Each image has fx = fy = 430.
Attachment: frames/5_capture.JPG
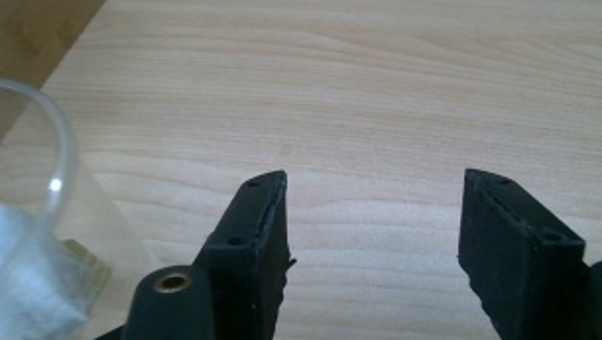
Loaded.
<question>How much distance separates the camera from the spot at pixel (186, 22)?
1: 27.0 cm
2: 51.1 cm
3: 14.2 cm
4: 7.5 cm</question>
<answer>1</answer>
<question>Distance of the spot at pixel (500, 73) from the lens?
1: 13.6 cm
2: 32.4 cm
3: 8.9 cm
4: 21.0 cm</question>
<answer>4</answer>
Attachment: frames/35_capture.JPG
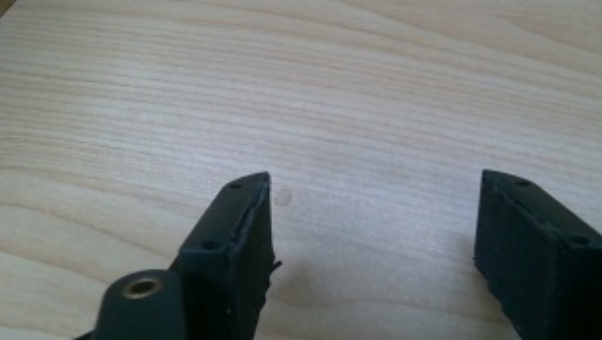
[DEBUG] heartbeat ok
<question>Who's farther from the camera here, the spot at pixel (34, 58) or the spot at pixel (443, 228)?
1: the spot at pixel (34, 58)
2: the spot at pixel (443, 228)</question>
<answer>1</answer>
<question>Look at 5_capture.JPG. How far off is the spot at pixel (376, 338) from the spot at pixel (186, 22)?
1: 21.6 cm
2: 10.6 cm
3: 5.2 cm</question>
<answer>1</answer>
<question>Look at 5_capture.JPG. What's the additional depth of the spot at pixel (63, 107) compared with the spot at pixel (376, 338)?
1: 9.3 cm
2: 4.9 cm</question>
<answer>1</answer>
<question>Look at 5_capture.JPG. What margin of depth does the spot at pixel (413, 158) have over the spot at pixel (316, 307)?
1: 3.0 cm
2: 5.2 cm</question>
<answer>1</answer>
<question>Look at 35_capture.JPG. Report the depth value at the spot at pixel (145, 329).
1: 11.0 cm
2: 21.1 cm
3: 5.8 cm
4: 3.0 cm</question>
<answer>3</answer>
